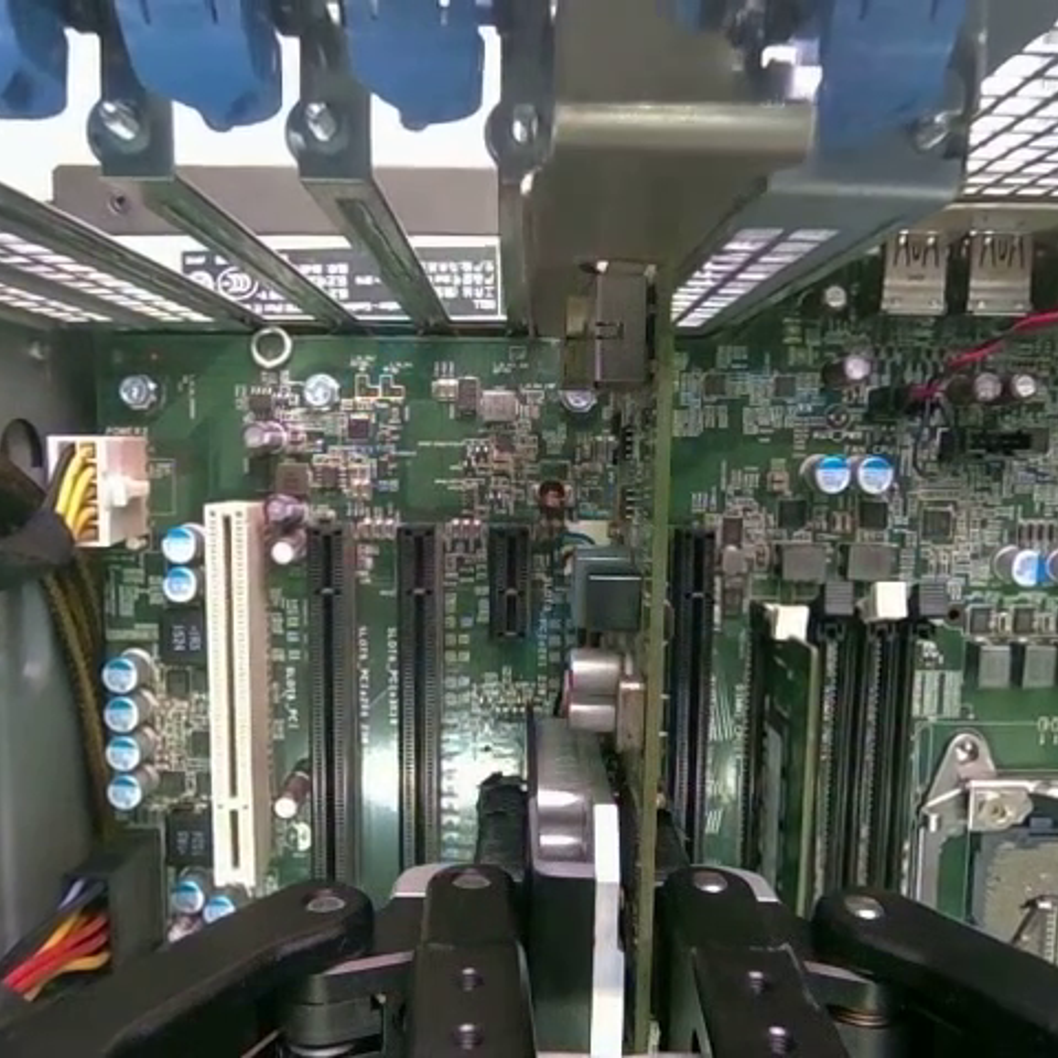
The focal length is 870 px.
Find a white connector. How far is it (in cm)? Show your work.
Pixel: (115, 457)
Opposite edges: (98, 435), (98, 547)
Apparent size = 547 - 435 = 112 px
Physical size ≈ 2.3 cm
Depth = focal length · physical size / apparent size = 870 · 2.3 / 112 = 17.9 cm
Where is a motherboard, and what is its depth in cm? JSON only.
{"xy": [944, 682], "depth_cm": 20.2}
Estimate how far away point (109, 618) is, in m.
0.201
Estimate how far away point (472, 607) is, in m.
0.201
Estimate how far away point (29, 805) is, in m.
0.184
